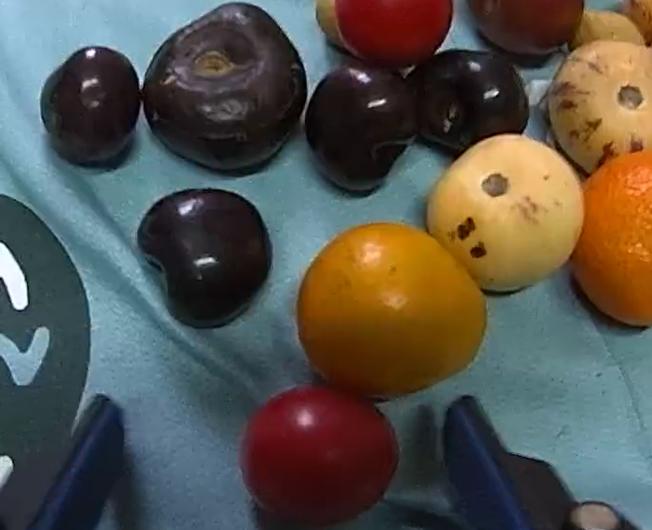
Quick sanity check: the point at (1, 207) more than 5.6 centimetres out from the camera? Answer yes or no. Yes
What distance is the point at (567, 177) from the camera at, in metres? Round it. 0.13
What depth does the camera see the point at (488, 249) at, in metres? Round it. 0.13
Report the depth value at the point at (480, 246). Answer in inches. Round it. 5
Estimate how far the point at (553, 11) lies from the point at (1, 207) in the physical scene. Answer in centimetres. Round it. 17
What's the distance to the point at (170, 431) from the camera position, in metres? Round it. 0.12
